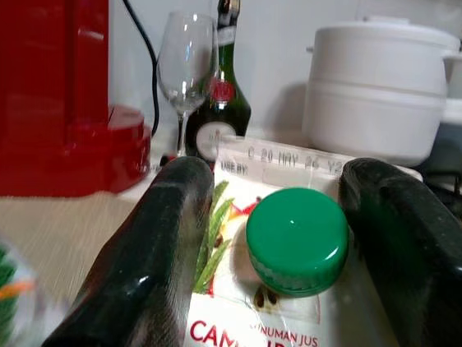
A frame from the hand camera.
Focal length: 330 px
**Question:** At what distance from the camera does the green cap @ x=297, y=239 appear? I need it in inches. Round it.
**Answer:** Roughly 3 in from the viewpoint.

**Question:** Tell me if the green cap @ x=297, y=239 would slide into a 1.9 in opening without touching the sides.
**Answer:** yes

